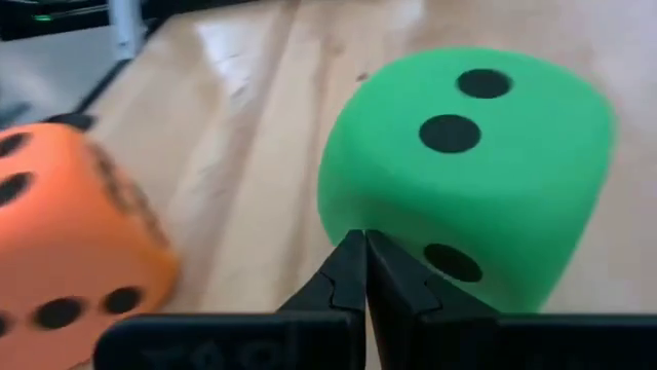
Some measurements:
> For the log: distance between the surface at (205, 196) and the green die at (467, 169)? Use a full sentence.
The straight-line distance between the surface at (205, 196) and the green die at (467, 169) is 16.8 cm.
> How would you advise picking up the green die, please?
Open the jaws wide around two opposite sides, then close them gently and lift.
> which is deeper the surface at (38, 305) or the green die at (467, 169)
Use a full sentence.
In this photo, of the surface at (38, 305) and the green die at (467, 169), the more distant one is the surface at (38, 305).
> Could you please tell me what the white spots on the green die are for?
Its spots are black, not white.
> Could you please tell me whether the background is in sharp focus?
No, it's blurry.
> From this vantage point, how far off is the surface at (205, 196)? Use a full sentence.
From where the picture was taken, the surface at (205, 196) is about 20.9 cm away.
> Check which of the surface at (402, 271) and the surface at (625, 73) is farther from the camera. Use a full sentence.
Between the surface at (402, 271) and the surface at (625, 73), the more distant from the lens is the surface at (625, 73).
